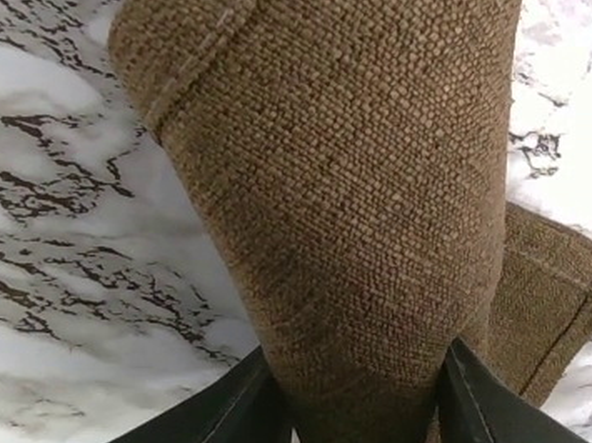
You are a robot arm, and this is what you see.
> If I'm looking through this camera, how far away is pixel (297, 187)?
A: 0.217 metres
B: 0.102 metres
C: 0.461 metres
B
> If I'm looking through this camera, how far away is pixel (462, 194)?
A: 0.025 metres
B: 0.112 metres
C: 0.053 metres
B
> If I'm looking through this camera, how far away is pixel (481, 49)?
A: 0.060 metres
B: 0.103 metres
B
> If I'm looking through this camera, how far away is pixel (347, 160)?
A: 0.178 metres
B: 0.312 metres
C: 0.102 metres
C
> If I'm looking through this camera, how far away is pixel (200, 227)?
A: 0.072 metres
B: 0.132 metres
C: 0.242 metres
B
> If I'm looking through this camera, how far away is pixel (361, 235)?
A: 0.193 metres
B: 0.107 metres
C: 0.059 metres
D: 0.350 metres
B
